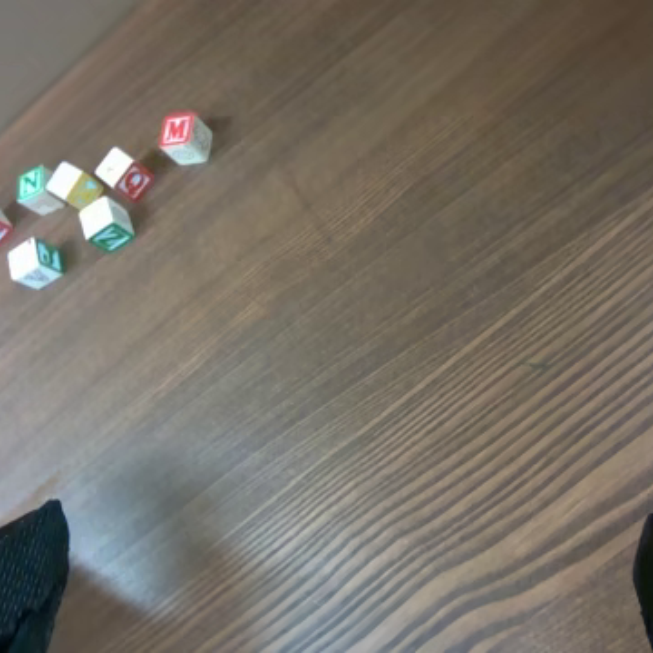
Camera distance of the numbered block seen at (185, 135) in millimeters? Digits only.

484

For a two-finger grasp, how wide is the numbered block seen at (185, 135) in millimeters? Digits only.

41

